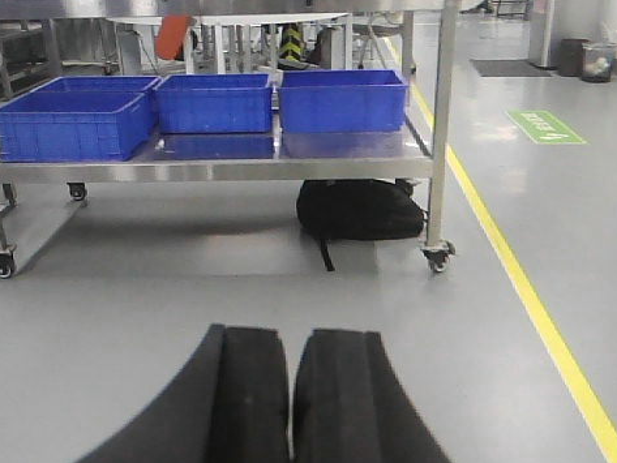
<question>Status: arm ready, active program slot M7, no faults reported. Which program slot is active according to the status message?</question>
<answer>The active program slot is M7.</answer>
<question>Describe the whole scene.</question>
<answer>A wheeled metal rack holding blue bins stands on a smooth grey floor, with a black bag underneath its lower shelf. A yellow line runs along the floor on the right, with a green floor marking beyond it. Two dark gripper fingers reach up from the bottom of the view.</answer>
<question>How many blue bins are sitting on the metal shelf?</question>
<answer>There are three blue bins on the shelf.</answer>
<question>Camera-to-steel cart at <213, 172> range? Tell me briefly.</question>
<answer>2.15 meters from the camera.</answer>
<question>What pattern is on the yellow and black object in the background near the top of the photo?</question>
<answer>Diagonal stripes</answer>
